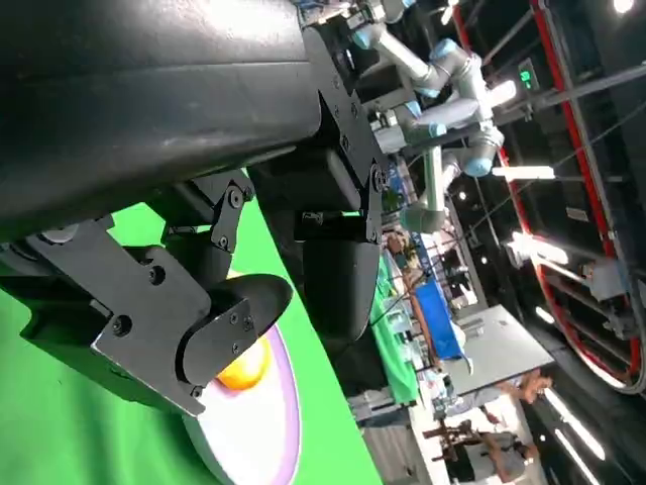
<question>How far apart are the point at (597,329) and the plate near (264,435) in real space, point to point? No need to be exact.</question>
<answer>21 feet</answer>
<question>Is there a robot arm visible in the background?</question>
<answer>Yes, there is.</answer>
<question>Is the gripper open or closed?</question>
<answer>The gripper is open, with a gap between its fingers.</answer>
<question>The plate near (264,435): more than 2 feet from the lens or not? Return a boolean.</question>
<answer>false</answer>
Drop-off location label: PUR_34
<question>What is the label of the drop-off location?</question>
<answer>PUR_34</answer>
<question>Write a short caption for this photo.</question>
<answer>Wrist camera view of a robot workspace</answer>
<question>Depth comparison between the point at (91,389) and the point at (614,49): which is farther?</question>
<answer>the point at (614,49)</answer>
